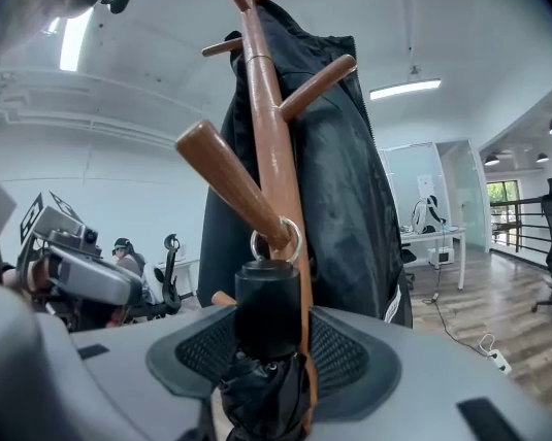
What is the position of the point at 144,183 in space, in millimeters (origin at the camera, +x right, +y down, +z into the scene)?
(-2258, -676, 2225)

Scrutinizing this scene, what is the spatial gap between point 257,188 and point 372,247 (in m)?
0.10

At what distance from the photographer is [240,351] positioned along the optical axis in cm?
8.2

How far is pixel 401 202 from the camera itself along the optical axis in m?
2.58

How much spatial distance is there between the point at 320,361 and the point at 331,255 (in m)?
0.07

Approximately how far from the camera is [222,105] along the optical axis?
2.79 m

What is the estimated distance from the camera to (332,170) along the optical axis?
12.8cm

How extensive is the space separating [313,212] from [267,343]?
10.1 centimetres

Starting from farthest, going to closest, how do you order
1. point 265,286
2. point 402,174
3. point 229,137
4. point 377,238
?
point 402,174 > point 229,137 > point 377,238 > point 265,286

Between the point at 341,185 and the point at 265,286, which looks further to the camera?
the point at 341,185

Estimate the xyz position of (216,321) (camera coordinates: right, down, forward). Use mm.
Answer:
(-30, 50, 65)

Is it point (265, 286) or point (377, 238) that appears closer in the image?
point (265, 286)

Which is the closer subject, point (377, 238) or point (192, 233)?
point (377, 238)

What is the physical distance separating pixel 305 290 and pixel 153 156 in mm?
3448

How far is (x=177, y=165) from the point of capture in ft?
9.13

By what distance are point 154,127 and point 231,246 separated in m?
3.26

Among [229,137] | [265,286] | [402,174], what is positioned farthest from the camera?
[402,174]

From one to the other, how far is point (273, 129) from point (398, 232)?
0.17 metres

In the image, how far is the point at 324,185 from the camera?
127 mm

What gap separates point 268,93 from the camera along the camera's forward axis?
0.432ft

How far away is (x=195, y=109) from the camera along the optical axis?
250.0 centimetres

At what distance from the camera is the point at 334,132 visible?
136 mm

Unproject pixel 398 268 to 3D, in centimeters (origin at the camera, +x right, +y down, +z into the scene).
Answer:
(13.2, 4.9, 13.7)
